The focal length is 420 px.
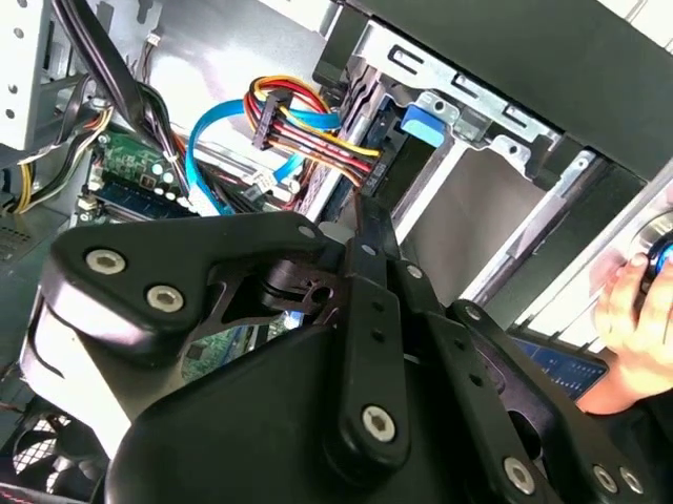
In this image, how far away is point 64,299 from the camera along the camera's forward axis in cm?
6.8

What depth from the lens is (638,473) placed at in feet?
0.290

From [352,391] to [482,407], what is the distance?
0.028 metres

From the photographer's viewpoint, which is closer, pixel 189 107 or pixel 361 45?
pixel 361 45

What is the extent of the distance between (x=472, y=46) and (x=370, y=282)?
87 millimetres

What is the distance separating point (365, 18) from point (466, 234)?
0.509 ft

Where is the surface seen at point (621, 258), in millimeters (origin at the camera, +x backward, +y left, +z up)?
(-383, -267, -9)

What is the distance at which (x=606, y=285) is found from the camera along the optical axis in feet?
1.286

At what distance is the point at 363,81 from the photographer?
0.232m

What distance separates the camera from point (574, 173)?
16.1cm

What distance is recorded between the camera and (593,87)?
0.458 ft

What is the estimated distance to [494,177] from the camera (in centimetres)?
24.7

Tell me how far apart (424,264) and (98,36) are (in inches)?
8.96

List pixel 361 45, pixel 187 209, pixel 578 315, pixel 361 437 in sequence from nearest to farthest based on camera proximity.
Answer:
pixel 361 437, pixel 361 45, pixel 187 209, pixel 578 315

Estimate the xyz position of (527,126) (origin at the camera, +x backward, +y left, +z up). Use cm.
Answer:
(-15.0, -7.0, 4.4)

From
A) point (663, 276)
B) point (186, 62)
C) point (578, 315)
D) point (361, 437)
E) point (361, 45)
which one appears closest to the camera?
point (361, 437)

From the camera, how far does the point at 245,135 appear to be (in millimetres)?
323

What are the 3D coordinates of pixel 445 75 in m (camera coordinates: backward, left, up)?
(-0.141, -0.037, 0.059)

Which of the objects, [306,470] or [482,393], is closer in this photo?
[306,470]

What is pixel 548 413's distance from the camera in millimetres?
96

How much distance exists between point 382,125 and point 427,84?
3.2 cm

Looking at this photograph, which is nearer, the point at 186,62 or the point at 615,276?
the point at 186,62

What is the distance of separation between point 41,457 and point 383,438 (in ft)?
1.233
